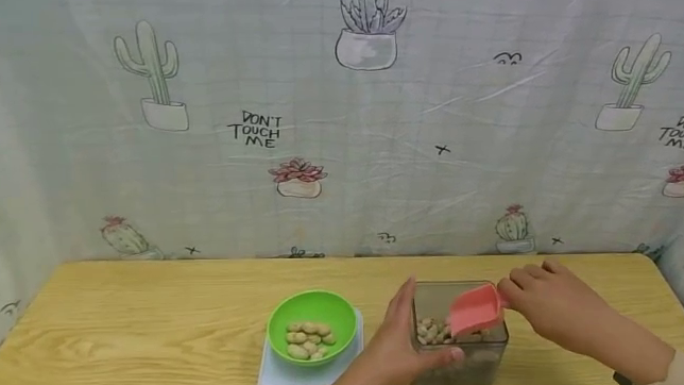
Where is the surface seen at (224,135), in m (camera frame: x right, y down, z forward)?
(-0.157, -0.088, 0.709)

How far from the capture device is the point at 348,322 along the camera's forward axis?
713 mm

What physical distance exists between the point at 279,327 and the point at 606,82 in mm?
571

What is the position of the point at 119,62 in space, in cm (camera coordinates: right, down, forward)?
(-26.3, -17.5, 63.8)

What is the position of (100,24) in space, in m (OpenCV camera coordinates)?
(-0.269, -0.212, 0.601)

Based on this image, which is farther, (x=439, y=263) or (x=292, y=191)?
(x=439, y=263)

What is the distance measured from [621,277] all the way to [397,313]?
46.2 centimetres

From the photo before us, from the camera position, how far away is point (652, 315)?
0.750 m

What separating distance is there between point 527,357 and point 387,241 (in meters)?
0.292

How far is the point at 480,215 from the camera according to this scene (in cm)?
80.7

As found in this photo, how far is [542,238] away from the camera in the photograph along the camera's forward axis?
84.4cm

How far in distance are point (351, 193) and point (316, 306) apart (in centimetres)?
18.7

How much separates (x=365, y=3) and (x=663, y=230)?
685 mm

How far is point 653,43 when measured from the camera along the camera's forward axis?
22.62 inches

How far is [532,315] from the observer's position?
0.522 metres

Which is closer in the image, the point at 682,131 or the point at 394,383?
the point at 394,383

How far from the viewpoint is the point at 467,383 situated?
0.666 metres

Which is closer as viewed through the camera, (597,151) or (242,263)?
(597,151)

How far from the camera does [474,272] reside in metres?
0.875

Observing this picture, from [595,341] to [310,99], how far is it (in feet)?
1.503

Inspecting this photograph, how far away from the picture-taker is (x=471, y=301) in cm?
60.8

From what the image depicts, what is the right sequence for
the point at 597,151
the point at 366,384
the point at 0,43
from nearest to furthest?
1. the point at 366,384
2. the point at 0,43
3. the point at 597,151

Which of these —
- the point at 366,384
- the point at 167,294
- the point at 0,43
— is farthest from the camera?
the point at 167,294
